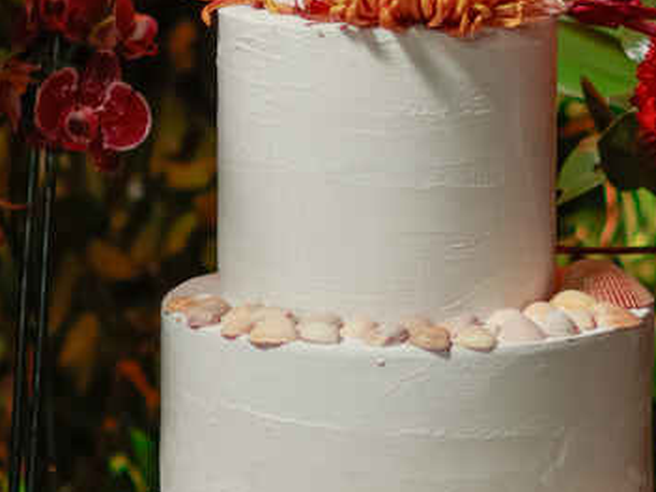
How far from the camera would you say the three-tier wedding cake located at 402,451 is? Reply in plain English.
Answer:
It's 159 centimetres away.
